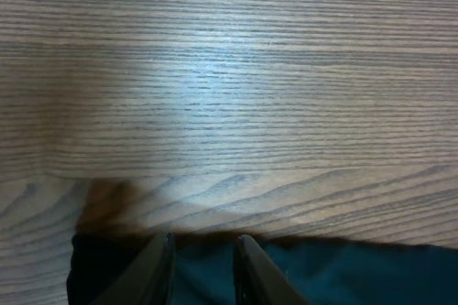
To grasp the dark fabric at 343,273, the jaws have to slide right.
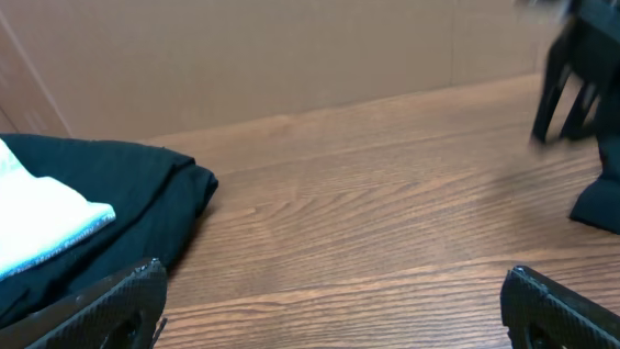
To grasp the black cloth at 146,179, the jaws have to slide left.
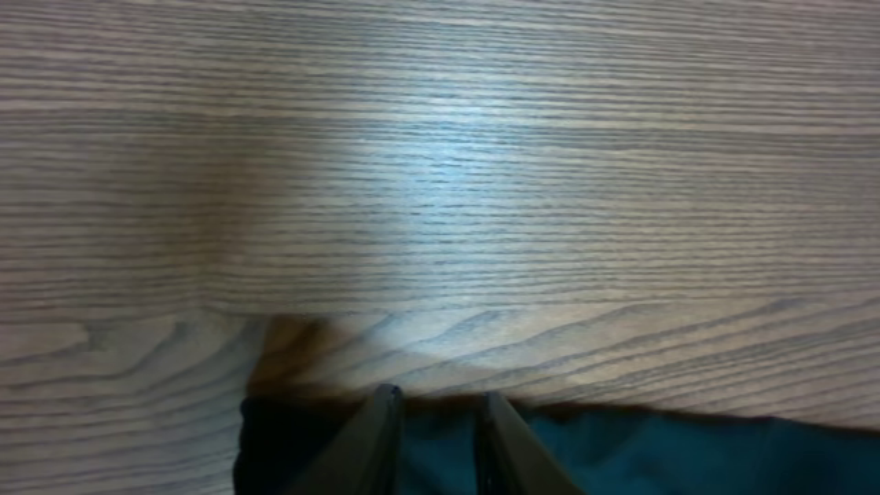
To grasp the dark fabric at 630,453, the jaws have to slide right.
